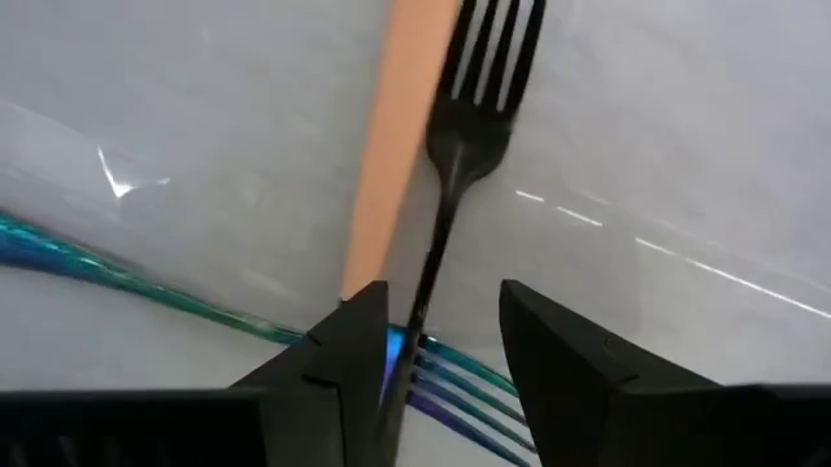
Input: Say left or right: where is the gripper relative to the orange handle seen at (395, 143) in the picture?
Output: Right.
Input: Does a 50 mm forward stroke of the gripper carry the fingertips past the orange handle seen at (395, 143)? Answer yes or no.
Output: Yes.
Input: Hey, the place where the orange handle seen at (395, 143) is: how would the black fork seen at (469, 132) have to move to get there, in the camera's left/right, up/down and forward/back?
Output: Left by 23 mm, then down by 4 mm, then back by 2 mm.
